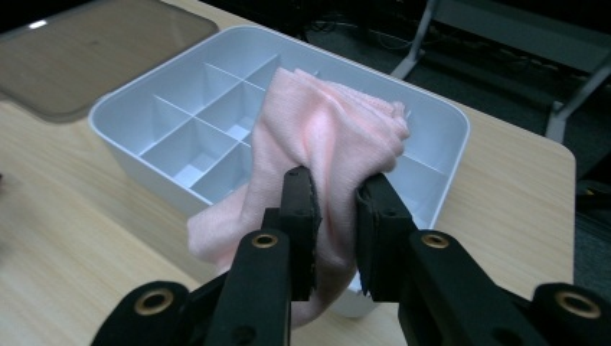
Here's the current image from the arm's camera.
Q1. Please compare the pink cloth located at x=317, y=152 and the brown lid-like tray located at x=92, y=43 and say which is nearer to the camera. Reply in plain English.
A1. The pink cloth is the nearer one.

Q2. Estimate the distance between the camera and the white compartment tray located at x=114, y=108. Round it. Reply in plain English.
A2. About 30 cm from the camera.

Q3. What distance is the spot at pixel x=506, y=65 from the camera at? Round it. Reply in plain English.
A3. Estimated at 157 cm.

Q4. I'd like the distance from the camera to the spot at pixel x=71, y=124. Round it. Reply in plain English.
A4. I'd say 38 cm.

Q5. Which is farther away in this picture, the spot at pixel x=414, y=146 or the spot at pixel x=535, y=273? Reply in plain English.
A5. Looks like the spot at pixel x=414, y=146.

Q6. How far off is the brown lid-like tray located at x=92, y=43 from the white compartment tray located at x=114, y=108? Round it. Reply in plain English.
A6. Just about 26 cm.

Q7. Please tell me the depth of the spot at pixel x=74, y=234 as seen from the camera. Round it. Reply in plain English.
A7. Roughly 29 cm.

